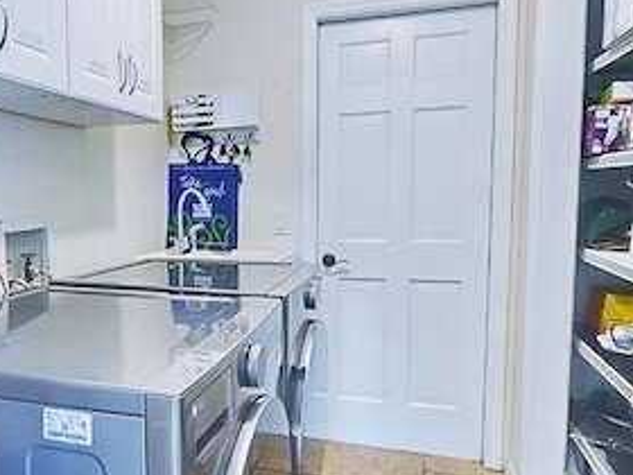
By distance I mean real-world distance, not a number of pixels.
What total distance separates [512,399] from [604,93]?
129 centimetres

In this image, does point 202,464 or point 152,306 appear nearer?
point 202,464

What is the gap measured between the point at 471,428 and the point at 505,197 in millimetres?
1075

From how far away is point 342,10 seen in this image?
8.70 ft

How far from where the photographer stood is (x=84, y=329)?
117 centimetres

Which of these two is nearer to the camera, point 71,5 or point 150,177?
point 71,5

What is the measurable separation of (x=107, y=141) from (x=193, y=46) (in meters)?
0.83

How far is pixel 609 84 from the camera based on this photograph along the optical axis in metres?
2.28

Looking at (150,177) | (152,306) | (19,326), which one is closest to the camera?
(19,326)

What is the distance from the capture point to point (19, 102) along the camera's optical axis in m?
1.45

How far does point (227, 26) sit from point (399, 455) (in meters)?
2.23

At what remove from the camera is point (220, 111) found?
269cm

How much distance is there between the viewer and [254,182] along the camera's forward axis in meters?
2.76

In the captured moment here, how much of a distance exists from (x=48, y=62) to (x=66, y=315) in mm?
630

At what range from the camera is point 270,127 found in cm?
273

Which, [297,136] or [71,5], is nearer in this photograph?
[71,5]

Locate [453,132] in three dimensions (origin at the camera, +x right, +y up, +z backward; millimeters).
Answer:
(566, 468, -2708)

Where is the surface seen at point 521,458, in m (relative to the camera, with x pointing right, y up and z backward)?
(0.74, -0.85, -2.32)

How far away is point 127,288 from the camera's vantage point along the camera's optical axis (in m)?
1.70

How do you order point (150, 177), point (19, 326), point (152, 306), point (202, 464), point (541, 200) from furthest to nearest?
1. point (150, 177)
2. point (541, 200)
3. point (152, 306)
4. point (19, 326)
5. point (202, 464)

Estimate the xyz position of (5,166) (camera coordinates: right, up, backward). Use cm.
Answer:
(-97, 22, -157)

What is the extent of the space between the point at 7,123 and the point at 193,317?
895 millimetres

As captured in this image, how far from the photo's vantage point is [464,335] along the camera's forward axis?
276 centimetres
